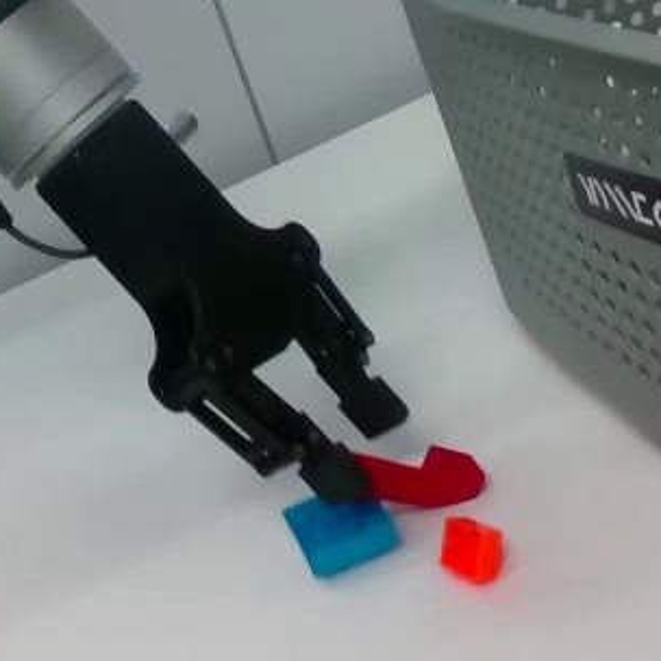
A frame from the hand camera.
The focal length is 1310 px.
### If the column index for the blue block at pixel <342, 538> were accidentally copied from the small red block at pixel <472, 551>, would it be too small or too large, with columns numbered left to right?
Too large

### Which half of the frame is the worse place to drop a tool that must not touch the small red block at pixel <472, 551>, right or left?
Right

